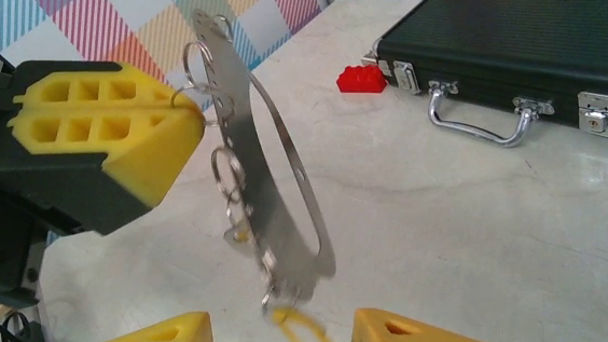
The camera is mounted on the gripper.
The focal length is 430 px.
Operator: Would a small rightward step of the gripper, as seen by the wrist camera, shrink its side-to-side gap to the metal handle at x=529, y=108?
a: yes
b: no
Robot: a
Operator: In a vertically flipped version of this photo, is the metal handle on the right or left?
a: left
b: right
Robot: b
